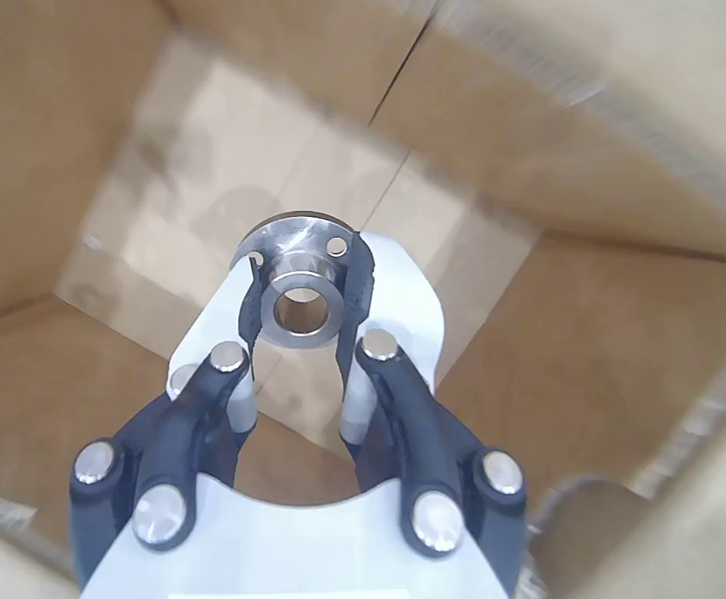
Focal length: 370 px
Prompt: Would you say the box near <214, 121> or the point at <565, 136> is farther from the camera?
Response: From the camera's viewpoint, the farther of the box near <214, 121> and the point at <565, 136> is the box near <214, 121>.

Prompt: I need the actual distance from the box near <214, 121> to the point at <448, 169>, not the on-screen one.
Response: A straight line from the box near <214, 121> to the point at <448, 169> would be 0.157 m long.

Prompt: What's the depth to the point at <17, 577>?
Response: The estimated depth of the point at <17, 577> from the camera is 0.113 m.

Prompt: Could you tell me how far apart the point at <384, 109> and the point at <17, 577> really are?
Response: distance from the point at <384, 109> to the point at <17, 577> is roughly 0.249 m

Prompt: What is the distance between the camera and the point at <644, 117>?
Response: The camera sees the point at <644, 117> at a depth of 0.097 m.

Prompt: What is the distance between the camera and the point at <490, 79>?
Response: The depth at the point at <490, 79> is 0.112 m.

